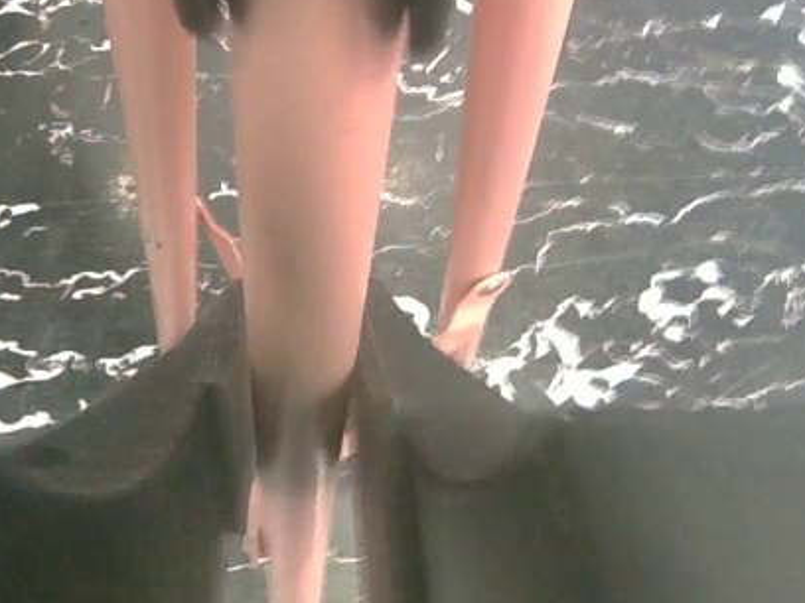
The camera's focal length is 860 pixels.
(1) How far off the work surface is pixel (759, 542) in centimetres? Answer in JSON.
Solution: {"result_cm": 31}
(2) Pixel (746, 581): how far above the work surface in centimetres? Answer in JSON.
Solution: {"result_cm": 31}
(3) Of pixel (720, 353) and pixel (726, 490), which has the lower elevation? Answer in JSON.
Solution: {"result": "pixel (720, 353)"}
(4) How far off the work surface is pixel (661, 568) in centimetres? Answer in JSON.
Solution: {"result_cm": 31}
